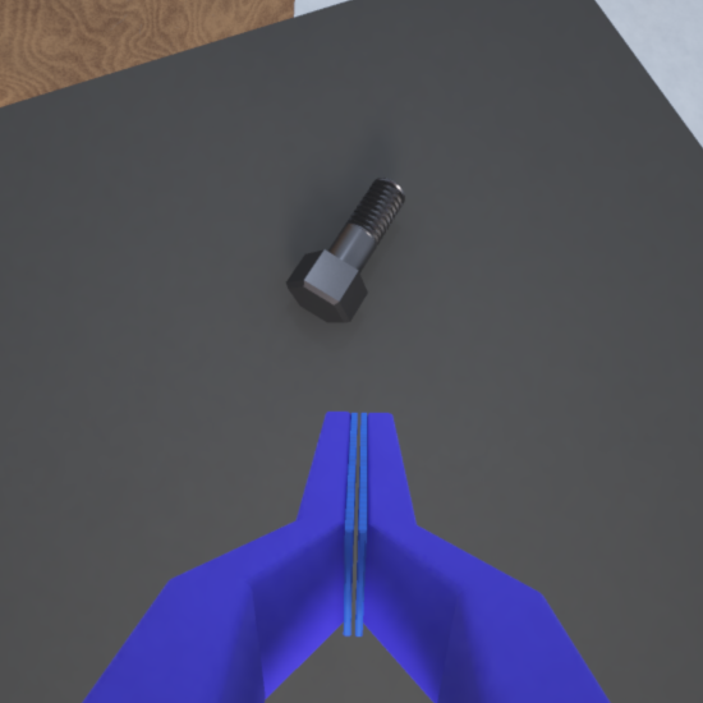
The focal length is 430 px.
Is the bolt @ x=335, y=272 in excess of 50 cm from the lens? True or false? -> false
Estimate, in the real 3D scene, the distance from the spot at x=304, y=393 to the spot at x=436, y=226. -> 12.0 cm
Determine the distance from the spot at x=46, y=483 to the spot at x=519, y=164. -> 30.0 cm
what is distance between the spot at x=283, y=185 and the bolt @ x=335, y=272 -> 7.3 cm
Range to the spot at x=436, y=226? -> 24.6 cm
